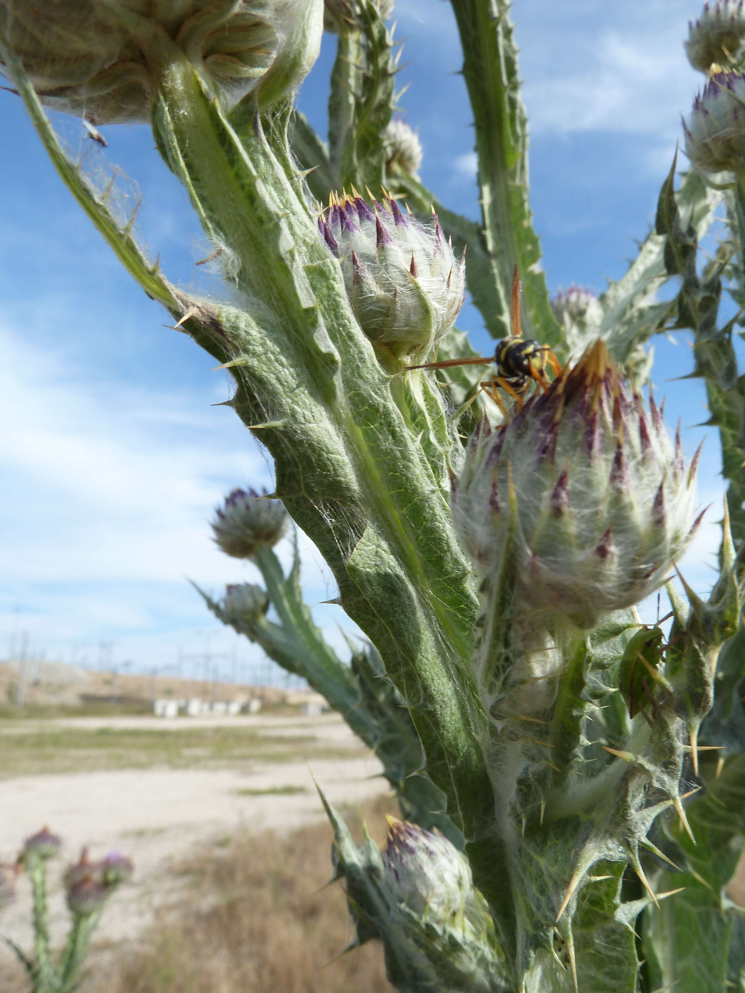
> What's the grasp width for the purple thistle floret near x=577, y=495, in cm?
2.7
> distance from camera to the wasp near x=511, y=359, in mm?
117
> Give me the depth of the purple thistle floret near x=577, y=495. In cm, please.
9.5
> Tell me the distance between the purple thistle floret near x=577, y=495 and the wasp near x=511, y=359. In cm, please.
2.8
